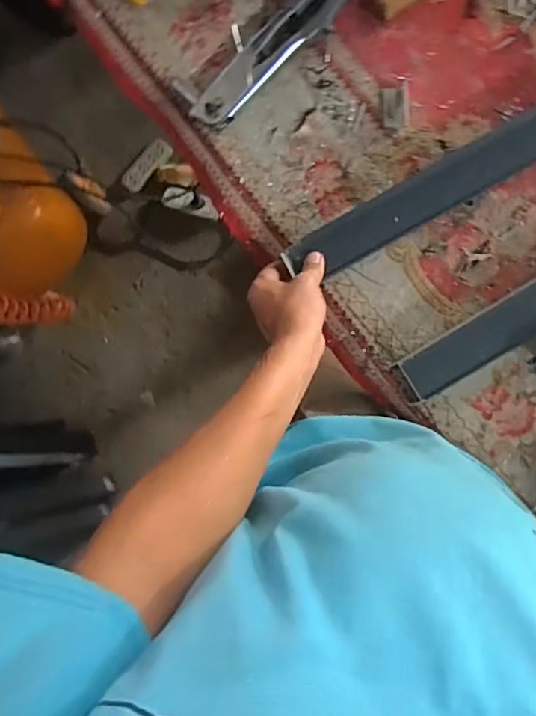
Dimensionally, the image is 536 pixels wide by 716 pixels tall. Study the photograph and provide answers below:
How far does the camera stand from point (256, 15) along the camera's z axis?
564 mm

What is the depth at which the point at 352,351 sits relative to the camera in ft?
1.959

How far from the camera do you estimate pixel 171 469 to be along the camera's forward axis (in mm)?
398

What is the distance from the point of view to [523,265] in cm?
54.3

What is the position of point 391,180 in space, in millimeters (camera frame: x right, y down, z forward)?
(138, -199, 557)

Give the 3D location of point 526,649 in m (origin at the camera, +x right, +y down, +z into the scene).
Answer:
(0.130, 0.142, 0.275)

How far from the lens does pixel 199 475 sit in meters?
0.401

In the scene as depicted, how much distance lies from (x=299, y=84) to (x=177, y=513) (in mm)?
458

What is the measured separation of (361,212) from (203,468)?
0.311 metres

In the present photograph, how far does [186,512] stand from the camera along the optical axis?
38.4 cm

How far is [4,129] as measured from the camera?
111.2 cm

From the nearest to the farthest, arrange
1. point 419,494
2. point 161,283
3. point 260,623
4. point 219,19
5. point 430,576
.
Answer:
point 260,623
point 430,576
point 419,494
point 219,19
point 161,283

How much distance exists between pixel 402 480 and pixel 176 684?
212mm

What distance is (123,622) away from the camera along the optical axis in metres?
0.310

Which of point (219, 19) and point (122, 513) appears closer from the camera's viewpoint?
point (122, 513)

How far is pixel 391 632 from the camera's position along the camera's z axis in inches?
10.92

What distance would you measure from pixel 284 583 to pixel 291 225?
393 mm

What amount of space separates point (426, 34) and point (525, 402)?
417 mm

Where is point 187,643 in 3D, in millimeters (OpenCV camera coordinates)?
(-33, 120, 249)

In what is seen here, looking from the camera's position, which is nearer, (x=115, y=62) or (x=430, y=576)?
(x=430, y=576)

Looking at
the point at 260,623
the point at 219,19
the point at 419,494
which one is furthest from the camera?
the point at 219,19

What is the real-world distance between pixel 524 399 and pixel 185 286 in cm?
102.8

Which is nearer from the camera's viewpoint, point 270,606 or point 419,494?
point 270,606
